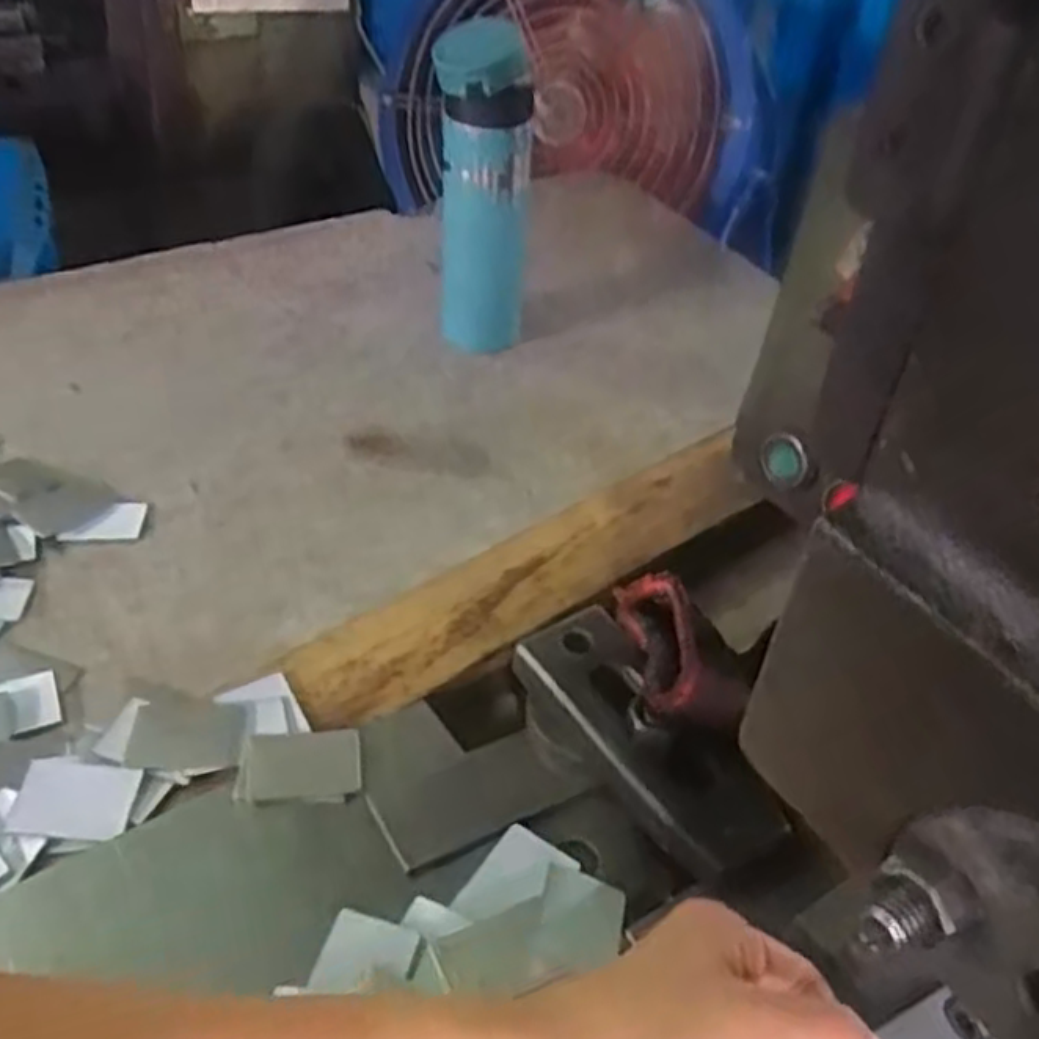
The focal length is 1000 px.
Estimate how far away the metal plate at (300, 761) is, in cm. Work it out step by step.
Edge pixels: (241, 769), (362, 764)
Real size ~ 5.4 cm
Size in the image = sqrt((362 - 241)**2 + (769 - 764)**2) = 121 px
Depth = focal length * real size / size in the image = 1000 * 5.4 / 121 = 44.6 cm
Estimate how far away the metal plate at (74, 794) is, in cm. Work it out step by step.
Edge pixels: (17, 793), (132, 806)
Real size ~ 5.0 cm
Size in the image = sqrt((132 - 17)**2 + (806 - 793)**2) = 116 px
Depth = focal length * real size / size in the image = 1000 * 5.0 / 116 = 43.1 cm
